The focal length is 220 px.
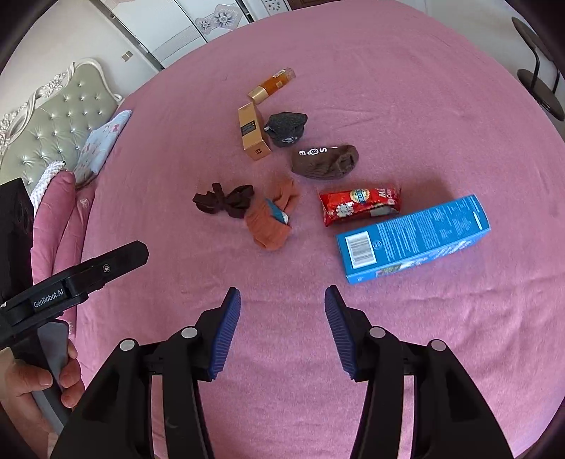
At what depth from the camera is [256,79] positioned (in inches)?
17.97

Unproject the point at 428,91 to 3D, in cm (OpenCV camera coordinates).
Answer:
(27.6, -27.4, 26.7)

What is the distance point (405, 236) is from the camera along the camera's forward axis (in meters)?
0.183

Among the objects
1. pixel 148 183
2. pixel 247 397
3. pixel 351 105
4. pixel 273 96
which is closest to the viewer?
pixel 247 397

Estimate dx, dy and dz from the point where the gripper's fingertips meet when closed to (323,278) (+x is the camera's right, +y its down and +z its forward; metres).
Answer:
(0.048, 0.012, 0.117)

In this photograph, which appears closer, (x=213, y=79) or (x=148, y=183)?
(x=148, y=183)

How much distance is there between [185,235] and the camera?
357 millimetres

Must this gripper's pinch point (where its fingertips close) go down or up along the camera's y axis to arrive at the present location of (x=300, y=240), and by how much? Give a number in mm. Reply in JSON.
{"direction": "up", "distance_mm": 32}

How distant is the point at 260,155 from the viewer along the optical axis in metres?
0.340

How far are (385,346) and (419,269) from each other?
0.597 feet

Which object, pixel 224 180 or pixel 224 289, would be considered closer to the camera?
pixel 224 289

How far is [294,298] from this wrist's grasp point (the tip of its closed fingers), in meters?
0.128

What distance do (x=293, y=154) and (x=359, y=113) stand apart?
14.5 cm

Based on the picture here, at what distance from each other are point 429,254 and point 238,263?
0.238 m

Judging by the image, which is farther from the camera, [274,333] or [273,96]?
[273,96]

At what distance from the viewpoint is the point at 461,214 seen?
0.165 m

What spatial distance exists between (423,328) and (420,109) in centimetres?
33.7

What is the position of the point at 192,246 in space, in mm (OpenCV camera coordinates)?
(-148, 16, 341)

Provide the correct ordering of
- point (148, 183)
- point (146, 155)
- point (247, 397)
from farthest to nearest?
1. point (146, 155)
2. point (148, 183)
3. point (247, 397)

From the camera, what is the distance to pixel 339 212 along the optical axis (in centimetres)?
24.6

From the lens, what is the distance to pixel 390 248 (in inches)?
7.31

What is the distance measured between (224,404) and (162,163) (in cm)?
54.5

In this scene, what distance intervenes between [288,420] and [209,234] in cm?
29.7

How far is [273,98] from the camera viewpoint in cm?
39.8

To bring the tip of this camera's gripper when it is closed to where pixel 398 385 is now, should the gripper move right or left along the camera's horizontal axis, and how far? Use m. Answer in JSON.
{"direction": "right", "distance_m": 0.035}

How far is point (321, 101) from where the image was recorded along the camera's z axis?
34.5 cm

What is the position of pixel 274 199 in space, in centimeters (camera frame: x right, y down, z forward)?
(-1.0, -5.3, 30.0)
